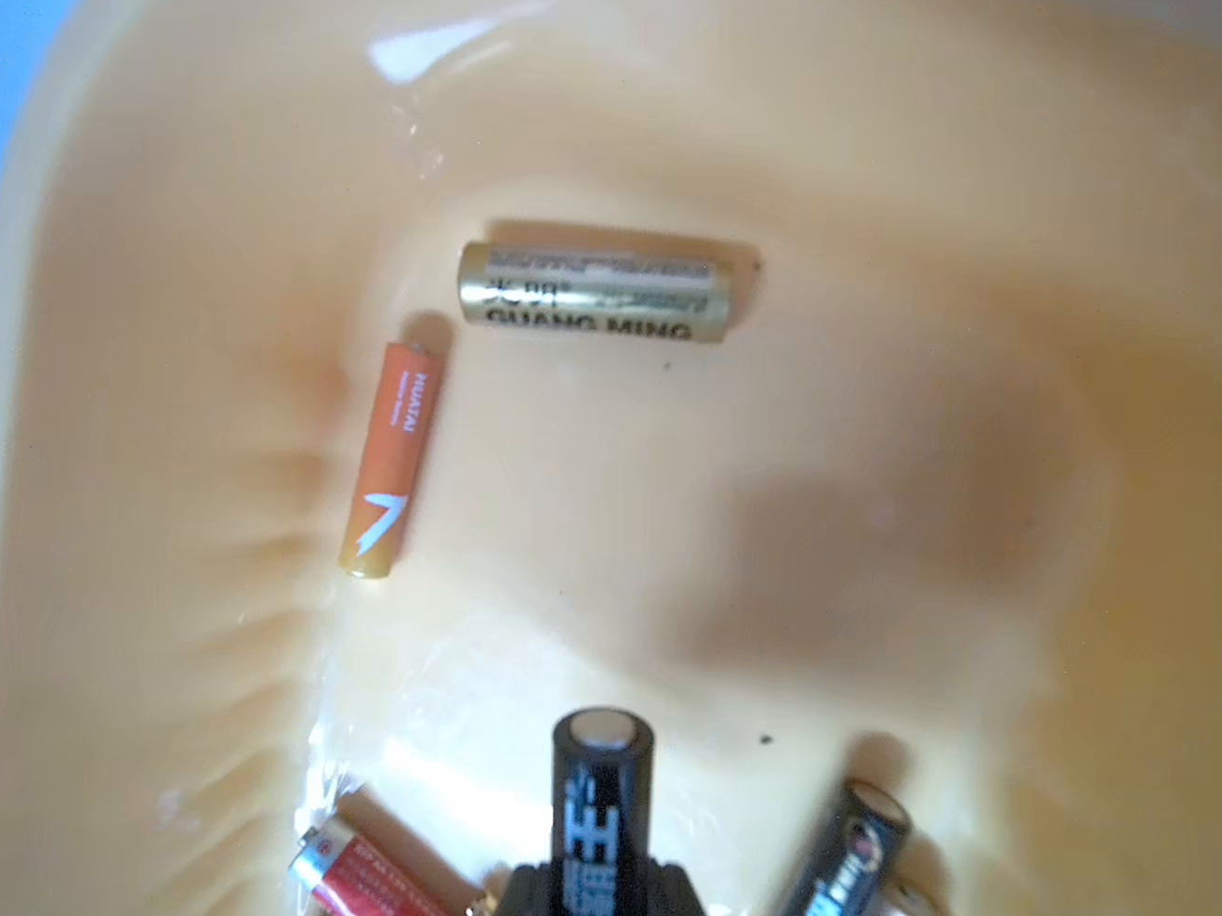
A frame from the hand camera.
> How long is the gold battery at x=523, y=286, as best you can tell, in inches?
Roughly 1.9 in.
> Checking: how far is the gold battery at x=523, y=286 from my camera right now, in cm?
Around 10.9 cm.
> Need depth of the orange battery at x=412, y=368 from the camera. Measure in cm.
That's 11.5 cm.
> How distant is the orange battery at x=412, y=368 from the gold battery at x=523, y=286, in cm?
About 2.5 cm, straight-line.
